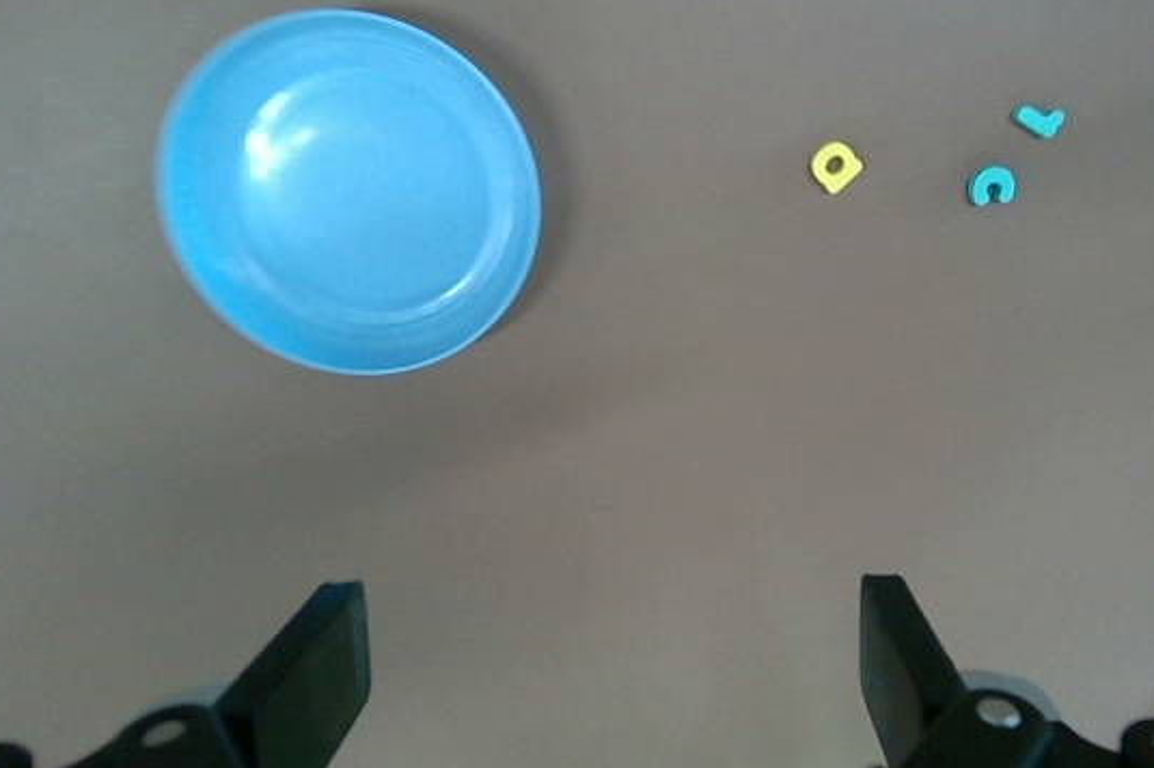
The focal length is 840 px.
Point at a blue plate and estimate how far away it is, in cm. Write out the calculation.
Position in the image: (350, 184)
Edges: (158, 193), (538, 193)
Size in the image = 538 - 158 = 380 px
True size ≈ 19.7 cm
Depth = focal length · true size / size in the image = 840 · 19.7 / 380 = 43.5 cm
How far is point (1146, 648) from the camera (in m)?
0.589
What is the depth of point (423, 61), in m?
0.438
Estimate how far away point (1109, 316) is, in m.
0.515
